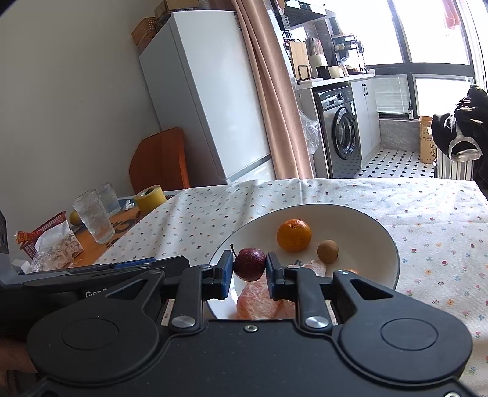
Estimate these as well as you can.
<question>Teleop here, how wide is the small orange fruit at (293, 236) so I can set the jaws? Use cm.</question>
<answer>4.2 cm</answer>
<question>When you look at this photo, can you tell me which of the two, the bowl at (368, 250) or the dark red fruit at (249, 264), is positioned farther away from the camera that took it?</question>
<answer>the bowl</answer>
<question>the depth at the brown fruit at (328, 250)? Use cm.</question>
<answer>23.5 cm</answer>
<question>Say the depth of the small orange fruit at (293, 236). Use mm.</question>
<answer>264 mm</answer>
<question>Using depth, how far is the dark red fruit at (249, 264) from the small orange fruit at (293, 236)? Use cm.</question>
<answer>14.7 cm</answer>
